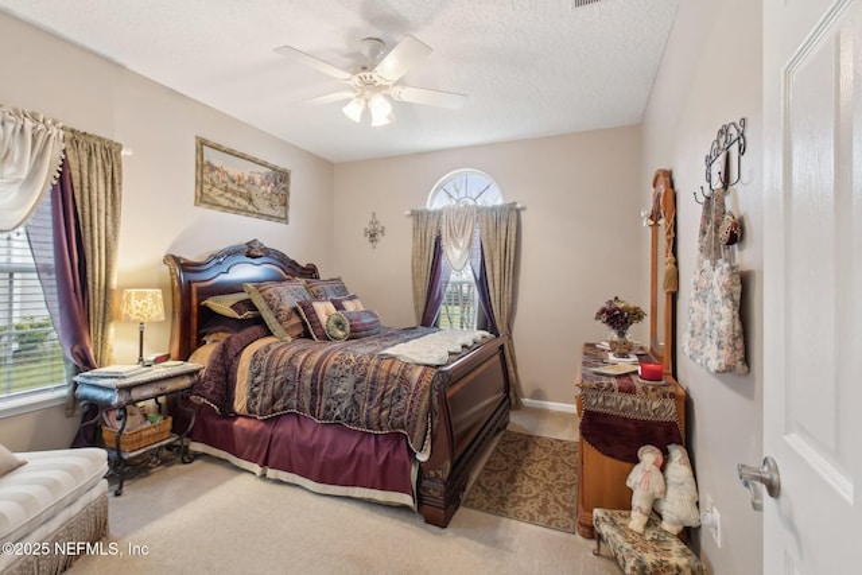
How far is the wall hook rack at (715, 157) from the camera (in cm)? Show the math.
Endpoints: (727, 122), (702, 203)
True span ≈ 30.6 cm
Apparent span = sqrt((727 - 702)^2 + (203 - 122)^2) = 85 px
Focal length ≈ 380 px
Depth = focal length * true span / apparent span = 380 * 30.6 / 85 = 136.8 cm
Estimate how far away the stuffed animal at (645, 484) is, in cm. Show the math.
Endpoints: (639, 448), (643, 532)
True span ≈ 37.5 cm
Apparent span = sqrt((643 - 639)^2 + (532 - 448)^2) = 84 px
Depth = focal length * true span / apparent span = 380 * 37.5 / 84 = 169.6 cm
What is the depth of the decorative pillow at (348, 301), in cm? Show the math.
Endpoints: (332, 304), (362, 301)
True span ≈ 29.0 cm
Apparent span = sqrt((362 - 332)^2 + (304 - 301)^2) = 30 px
Depth = focal length * true span / apparent span = 380 * 29.0 / 30 = 367.3 cm
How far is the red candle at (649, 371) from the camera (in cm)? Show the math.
Endpoints: (638, 371), (663, 371)
True span ≈ 12.8 cm
Apparent span = 663 - 638 = 25 px
Depth = focal length * true span / apparent span = 380 * 12.8 / 25 = 194.6 cm
